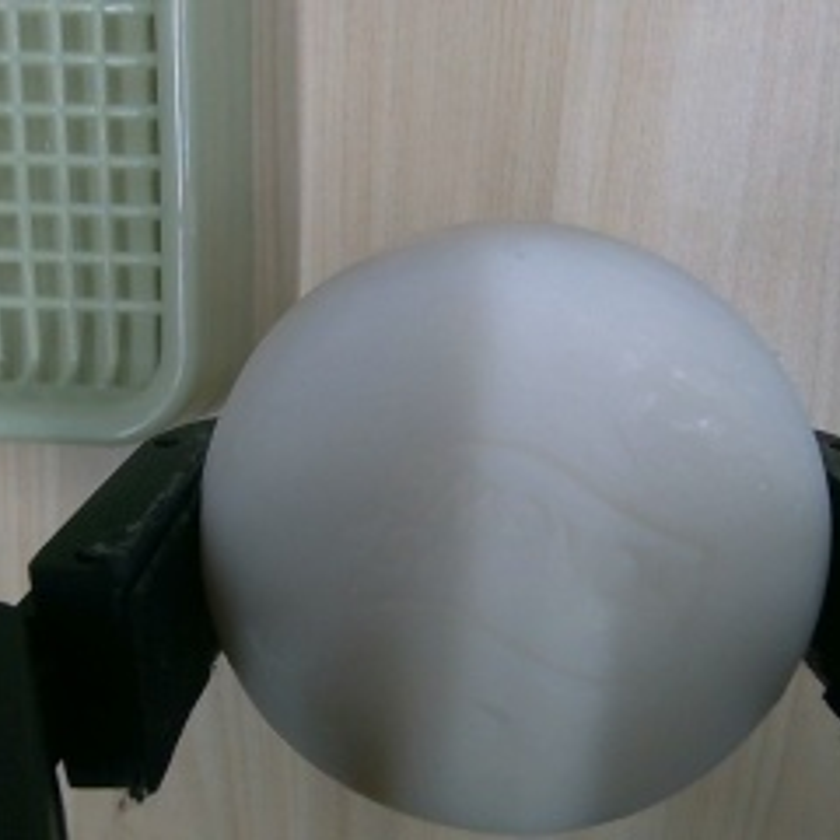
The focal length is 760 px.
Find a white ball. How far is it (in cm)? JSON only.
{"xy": [516, 519], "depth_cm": 6.8}
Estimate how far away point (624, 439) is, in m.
0.07
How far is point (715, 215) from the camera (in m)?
0.17
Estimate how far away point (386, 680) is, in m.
0.07
